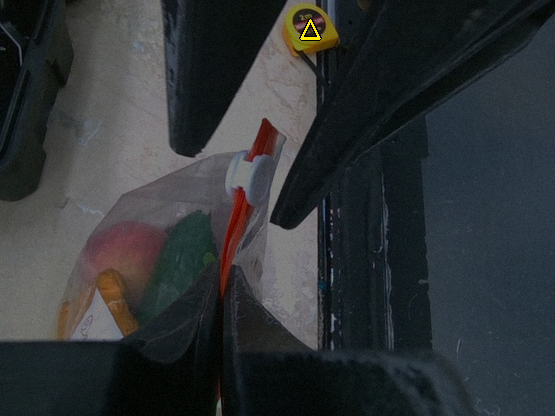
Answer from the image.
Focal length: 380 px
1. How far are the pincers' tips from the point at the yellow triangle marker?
378 mm
